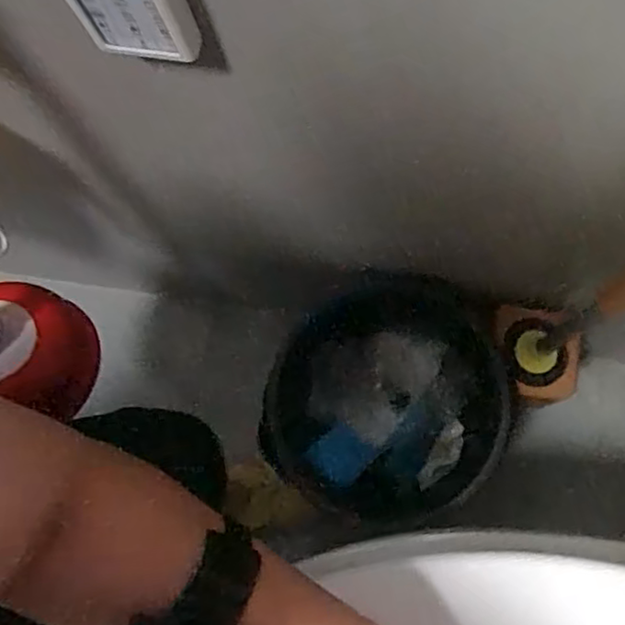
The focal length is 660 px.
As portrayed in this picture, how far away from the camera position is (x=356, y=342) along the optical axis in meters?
0.814

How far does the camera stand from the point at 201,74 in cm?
45.7

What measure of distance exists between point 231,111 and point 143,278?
1.946ft

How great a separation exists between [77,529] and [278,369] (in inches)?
17.07

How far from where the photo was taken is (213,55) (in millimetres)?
385

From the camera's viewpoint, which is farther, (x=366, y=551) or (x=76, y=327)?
(x=76, y=327)

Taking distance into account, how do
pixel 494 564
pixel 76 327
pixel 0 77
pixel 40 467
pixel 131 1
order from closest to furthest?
1. pixel 131 1
2. pixel 40 467
3. pixel 0 77
4. pixel 494 564
5. pixel 76 327

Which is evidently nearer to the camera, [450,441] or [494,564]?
[494,564]

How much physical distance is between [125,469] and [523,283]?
18.32 inches

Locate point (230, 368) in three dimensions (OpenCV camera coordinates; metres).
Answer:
(-0.129, 0.087, 1.103)

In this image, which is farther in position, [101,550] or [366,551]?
[366,551]

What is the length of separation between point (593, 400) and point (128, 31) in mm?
843

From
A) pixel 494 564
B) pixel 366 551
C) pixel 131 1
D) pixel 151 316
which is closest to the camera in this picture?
pixel 131 1

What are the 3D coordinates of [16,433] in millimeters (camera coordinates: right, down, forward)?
(-161, 65, 392)

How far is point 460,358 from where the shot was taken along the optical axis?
799 millimetres

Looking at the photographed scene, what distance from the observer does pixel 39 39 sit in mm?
427

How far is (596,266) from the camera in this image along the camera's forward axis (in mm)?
667

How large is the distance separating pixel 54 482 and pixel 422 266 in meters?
0.447

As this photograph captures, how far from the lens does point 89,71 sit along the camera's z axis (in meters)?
0.460

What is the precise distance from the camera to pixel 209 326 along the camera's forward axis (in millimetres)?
1092

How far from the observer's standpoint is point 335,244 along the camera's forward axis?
0.701 meters

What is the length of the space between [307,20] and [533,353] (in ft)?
1.519

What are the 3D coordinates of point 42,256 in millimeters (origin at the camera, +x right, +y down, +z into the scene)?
(-397, -86, 1025)
